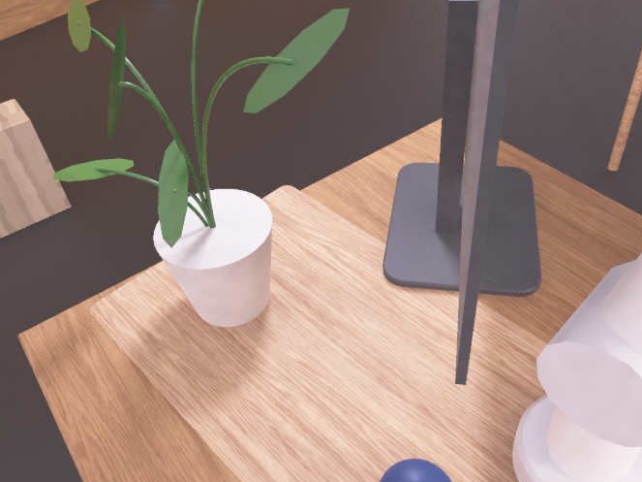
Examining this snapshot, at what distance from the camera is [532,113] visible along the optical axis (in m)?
2.03

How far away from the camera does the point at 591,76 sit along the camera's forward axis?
85.49 inches

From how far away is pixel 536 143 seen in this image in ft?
6.25

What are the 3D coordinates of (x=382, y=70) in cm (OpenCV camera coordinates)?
(23.8, -65.5, 233.0)

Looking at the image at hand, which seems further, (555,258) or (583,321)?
(555,258)

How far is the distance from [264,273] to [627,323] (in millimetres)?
357

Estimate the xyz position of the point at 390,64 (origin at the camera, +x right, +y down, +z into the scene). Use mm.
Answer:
(271, -686, 2359)

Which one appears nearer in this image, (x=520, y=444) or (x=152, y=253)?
(x=520, y=444)

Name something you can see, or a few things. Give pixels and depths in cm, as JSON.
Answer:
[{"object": "monitor", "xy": [513, 211], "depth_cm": 72.1}]

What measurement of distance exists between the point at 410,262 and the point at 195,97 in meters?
0.30

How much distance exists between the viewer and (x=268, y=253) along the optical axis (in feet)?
1.99

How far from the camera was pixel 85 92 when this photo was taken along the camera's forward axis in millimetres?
2399

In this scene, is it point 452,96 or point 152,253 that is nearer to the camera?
point 452,96

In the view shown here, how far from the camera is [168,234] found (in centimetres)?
53.4

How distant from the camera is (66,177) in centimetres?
54.6

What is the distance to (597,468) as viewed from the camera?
439 millimetres

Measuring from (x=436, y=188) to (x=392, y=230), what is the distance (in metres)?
0.10

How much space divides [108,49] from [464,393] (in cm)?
255.6
